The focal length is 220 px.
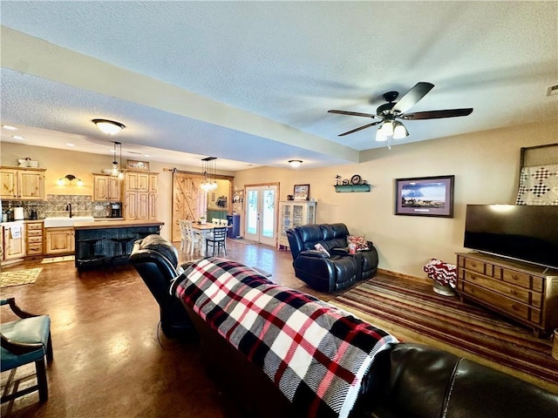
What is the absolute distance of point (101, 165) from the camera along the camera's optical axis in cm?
661

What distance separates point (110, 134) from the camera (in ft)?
10.2

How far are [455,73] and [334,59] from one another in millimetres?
1234

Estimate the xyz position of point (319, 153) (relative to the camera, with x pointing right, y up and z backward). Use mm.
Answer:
(810, 1106, -4465)

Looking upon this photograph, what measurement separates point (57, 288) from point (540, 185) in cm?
759

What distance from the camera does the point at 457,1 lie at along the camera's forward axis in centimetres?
143

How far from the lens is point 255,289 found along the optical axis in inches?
54.1

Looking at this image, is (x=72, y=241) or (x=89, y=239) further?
(x=72, y=241)

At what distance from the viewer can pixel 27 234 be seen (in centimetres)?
527

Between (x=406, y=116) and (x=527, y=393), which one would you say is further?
(x=406, y=116)

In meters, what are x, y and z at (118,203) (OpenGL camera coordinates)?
(-4.95, 0.17, -6.88)

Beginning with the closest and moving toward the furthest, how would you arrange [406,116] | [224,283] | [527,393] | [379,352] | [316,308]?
[527,393]
[379,352]
[316,308]
[224,283]
[406,116]

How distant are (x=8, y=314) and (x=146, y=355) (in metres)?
2.25

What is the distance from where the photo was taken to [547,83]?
2299 millimetres

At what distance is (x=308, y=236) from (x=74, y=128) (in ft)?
13.3

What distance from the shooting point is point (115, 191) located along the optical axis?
6.64 metres

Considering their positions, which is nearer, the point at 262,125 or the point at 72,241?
the point at 262,125

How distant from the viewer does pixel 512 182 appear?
3.52m

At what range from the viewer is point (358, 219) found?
5500 millimetres

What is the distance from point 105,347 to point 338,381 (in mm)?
2650

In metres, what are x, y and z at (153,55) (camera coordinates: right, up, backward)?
(-1.10, 1.35, -1.96)

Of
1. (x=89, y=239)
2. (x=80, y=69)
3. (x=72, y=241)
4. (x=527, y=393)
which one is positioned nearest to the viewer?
(x=527, y=393)

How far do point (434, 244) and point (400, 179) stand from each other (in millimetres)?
1435
